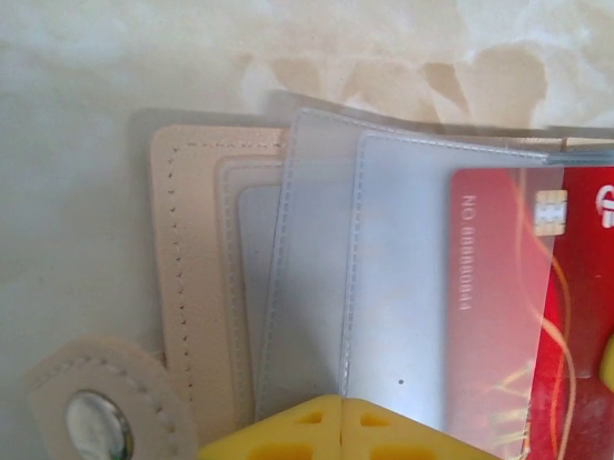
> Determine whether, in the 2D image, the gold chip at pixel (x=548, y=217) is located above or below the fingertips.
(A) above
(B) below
(A) above
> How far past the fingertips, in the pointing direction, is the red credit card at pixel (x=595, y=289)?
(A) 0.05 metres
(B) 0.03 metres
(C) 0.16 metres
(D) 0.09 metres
(B) 0.03 metres
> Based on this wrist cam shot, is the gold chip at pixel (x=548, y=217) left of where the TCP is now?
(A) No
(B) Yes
(A) No
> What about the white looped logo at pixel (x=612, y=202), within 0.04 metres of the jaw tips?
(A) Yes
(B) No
(B) No
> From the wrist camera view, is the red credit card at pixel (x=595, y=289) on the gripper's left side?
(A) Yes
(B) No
(B) No
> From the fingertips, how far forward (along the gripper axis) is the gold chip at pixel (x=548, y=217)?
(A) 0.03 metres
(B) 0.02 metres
(A) 0.03 metres
